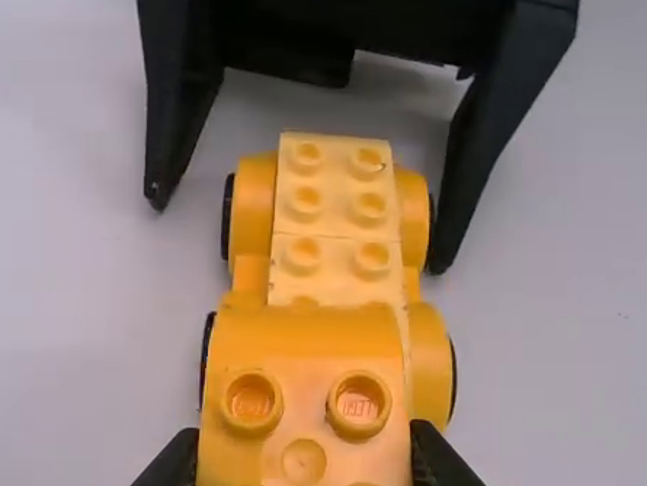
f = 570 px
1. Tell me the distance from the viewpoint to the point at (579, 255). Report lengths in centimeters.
19.8
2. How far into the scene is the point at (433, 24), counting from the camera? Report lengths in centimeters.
18.0
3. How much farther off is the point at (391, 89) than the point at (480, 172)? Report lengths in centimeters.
7.5
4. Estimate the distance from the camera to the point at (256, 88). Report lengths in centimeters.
23.2
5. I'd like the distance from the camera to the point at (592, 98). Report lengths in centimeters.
25.5
